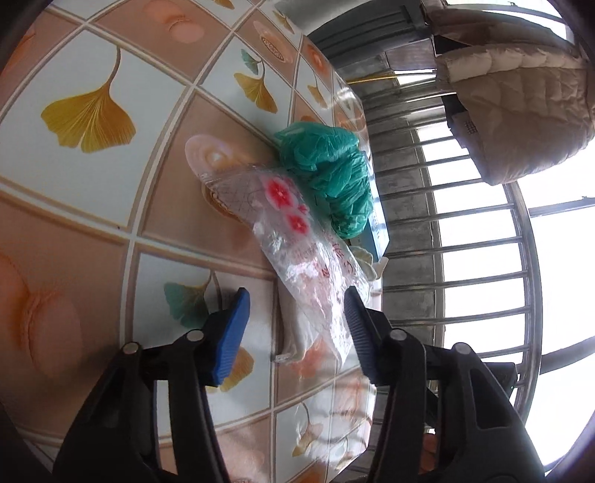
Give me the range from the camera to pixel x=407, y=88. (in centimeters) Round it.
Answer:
117 cm.
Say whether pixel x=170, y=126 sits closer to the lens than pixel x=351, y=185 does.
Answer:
Yes.
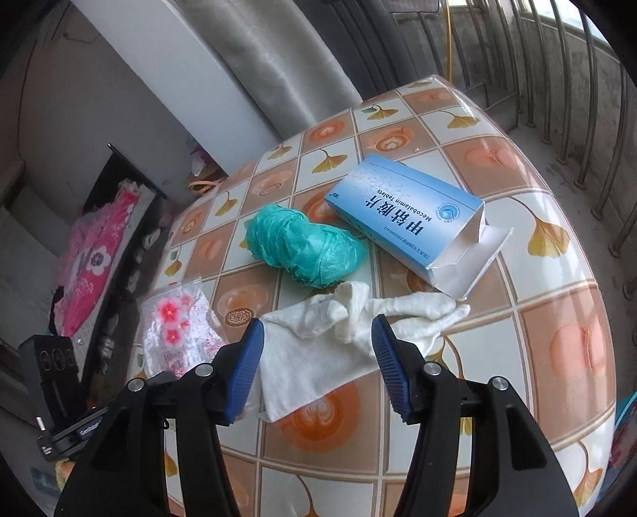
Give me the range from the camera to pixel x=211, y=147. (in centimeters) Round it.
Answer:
81 cm.
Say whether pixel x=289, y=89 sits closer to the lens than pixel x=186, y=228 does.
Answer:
No.
